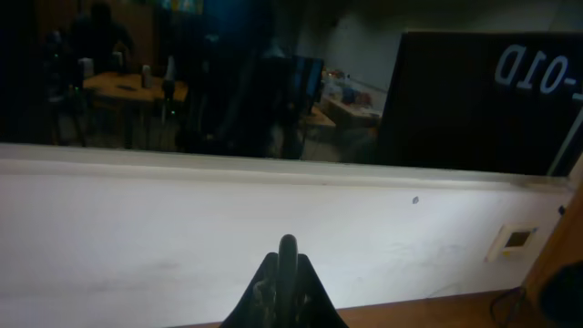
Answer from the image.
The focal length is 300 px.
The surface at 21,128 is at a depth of 46.1 cm.
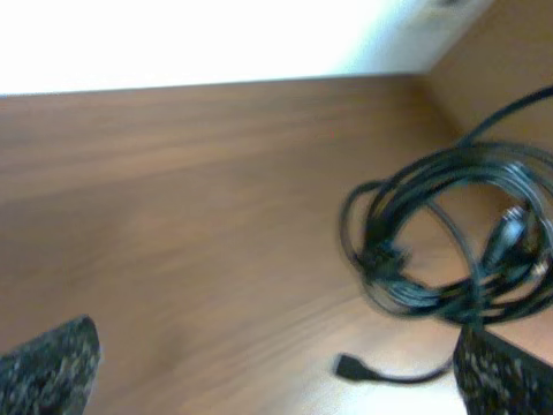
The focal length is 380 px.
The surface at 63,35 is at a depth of 43.5 cm.
